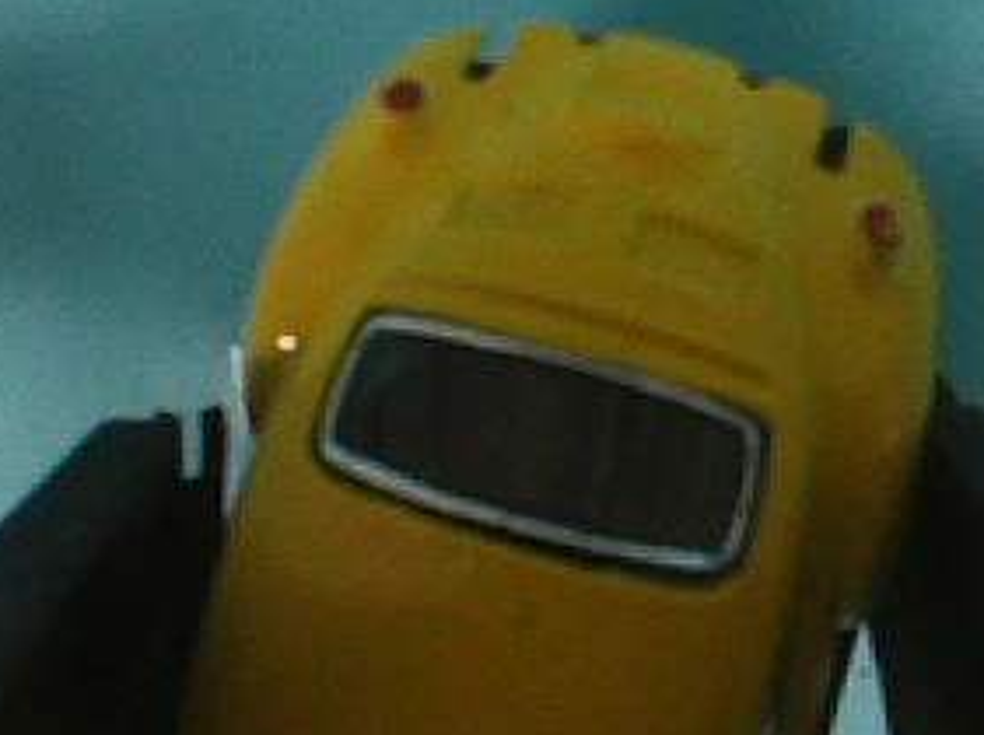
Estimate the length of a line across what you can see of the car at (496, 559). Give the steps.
Actual size ≈ 3.9 cm
Endpoints: (234, 513), (855, 623)
Size in the image = √((855 − 234)² + (623 − 513)²) = 631 px
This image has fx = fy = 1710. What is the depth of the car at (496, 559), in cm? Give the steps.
Distance from the camera = focal length × actual size / size in the image = 1710 × 3.9 / 631 = 10.6 cm
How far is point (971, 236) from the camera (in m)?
0.155
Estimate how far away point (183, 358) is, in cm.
16.0
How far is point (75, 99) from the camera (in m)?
0.157
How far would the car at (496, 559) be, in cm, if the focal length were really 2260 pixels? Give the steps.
Distance from the camera = focal length × actual size / size in the image = 2260 × 3.9 / 631 = 14.0 cm
